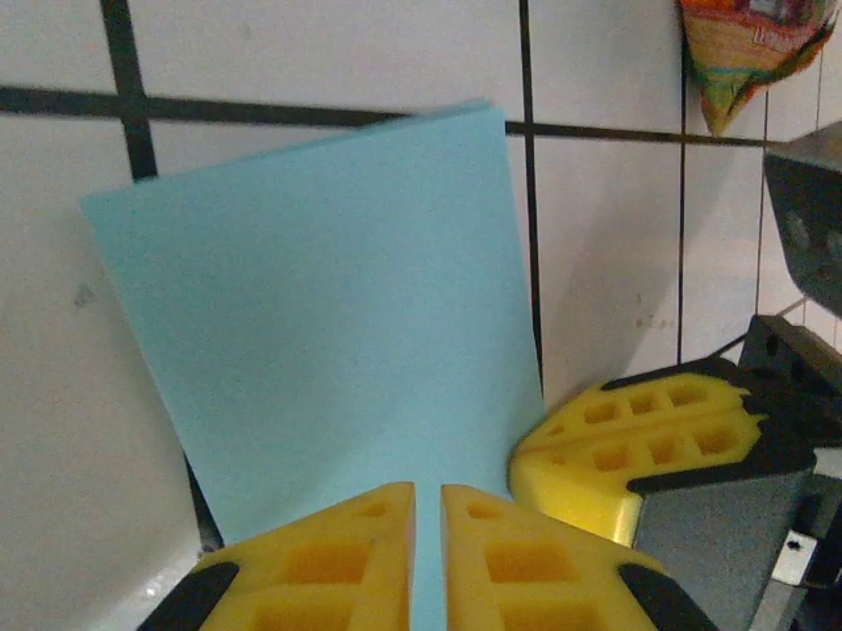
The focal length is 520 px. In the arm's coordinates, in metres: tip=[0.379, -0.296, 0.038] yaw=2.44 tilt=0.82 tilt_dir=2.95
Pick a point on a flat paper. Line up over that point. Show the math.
Flat paper: pixel (329, 288)
Spot straight below the gripper: (341, 466)
Gap right in the image ≈ -0.003 m
Gap up in the image ≈ 0.039 m
Image right, in the arm's axes = (cos(yaw), sin(yaw)) = (cos(2.44), sin(2.44)) = (-0.764, 0.645)
Image up, in the arm's axes = (-sin(yaw), cos(yaw)) = (-0.645, -0.764)
Move = gap right × image right + gap up × image up = -0.003 × (-0.764, 0.645) + 0.039 × (-0.645, -0.764) = (-0.023, -0.032) m
Target = tip + move = (0.379, -0.296) + (-0.023, -0.032) = (0.356, -0.328) m
Distance to move = √((-0.023)² + (-0.032)²) = 0.039 m
Already lined up (within 0.02 m)? 0.039 ≥ 0.02, so no
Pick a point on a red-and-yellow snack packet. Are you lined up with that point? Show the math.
Red-and-yellow snack packet: pixel (743, 53)
Spot straight below the gripper: (341, 466)
Gap right in the image ≈ 0.157 m
Gap up in the image ≈ 0.121 m
Image right, in the arm's axes = (cos(yaw), sin(yaw)) = (cos(2.44), sin(2.44)) = (-0.764, 0.645)
Image up, in the arm's axes = (-sin(yaw), cos(yaw)) = (-0.645, -0.764)
Move = gap right × image right + gap up × image up = 0.157 × (-0.764, 0.645) + 0.121 × (-0.645, -0.764) = (-0.198, 0.009) m
Target = tip + move = (0.379, -0.296) + (-0.198, 0.009) = (0.181, -0.287) m
Distance to move = √((-0.198)² + 0.009²) = 0.198 m
Lined up (within 0.02 m)? 0.198 ≥ 0.02, so no
